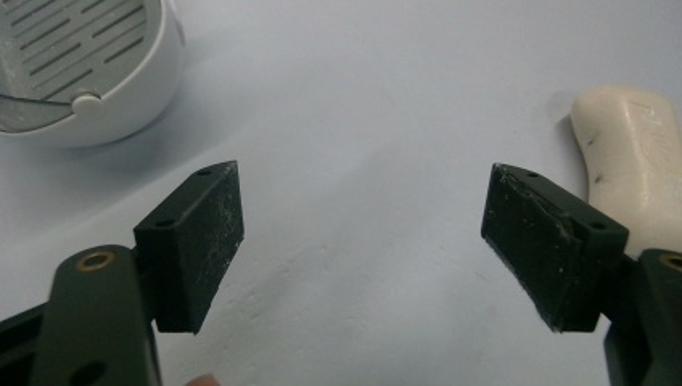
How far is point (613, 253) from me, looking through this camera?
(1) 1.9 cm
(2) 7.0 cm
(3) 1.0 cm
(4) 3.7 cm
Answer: (2)
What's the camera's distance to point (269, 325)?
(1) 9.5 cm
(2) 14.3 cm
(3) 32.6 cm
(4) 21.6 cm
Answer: (2)
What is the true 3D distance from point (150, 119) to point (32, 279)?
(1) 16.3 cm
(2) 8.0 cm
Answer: (2)
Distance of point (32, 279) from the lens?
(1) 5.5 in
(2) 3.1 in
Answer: (1)
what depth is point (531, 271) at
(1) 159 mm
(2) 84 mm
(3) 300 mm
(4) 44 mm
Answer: (2)
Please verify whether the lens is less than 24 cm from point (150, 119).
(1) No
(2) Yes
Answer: (2)
